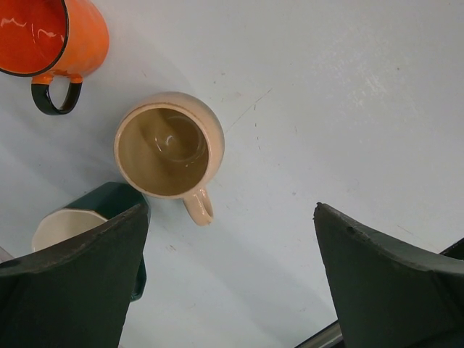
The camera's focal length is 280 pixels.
Question: To slide the orange mug at x=51, y=38 to the nearest side edge of the photo, which way should it move, left or right? Answer in JSON.
Answer: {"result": "left"}

Question: Turned a quarter turn clockwise, would the cream mug at x=170, y=138 sit above the orange mug at x=51, y=38 in the picture? Answer in JSON.
Answer: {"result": "no"}

